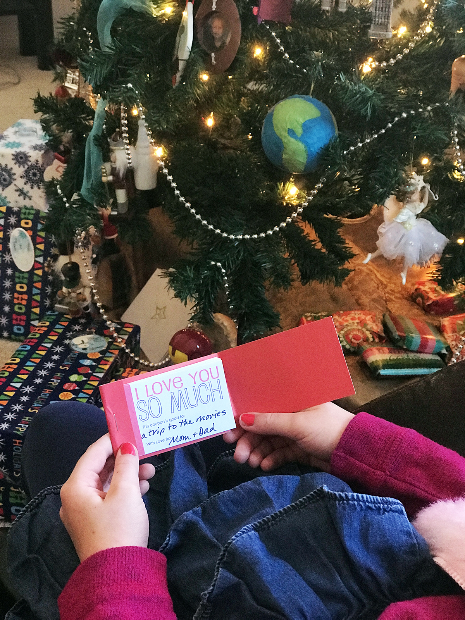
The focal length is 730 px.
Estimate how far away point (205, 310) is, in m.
0.88
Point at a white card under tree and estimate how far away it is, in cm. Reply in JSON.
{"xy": [157, 316], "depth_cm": 114.8}
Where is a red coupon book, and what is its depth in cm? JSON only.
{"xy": [226, 389], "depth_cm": 64.4}
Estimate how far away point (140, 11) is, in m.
0.77
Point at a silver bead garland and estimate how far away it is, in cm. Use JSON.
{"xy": [105, 317], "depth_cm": 104.1}
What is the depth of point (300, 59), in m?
0.82
